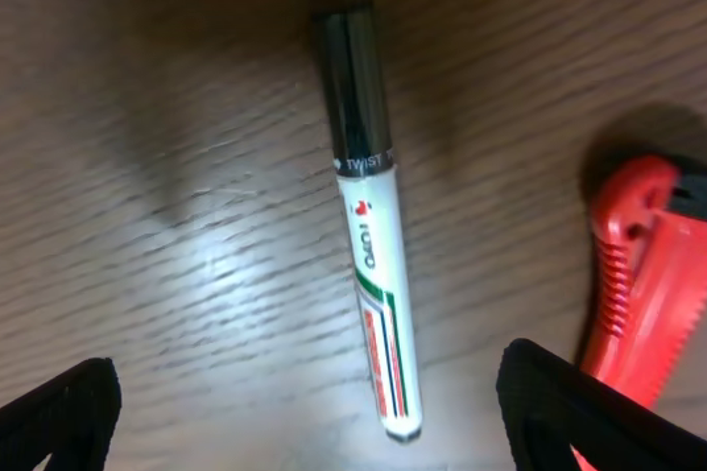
Input: Which way in the image would the black cap at (356, 93) need to slide to cover the red utility knife at (649, 314), right or left?
Output: Right
Input: If the camera image is displayed rotated a half-turn, which side, left or right, would the red utility knife at (649, 314) be on relative to the black cap at (356, 93)?
Output: Left
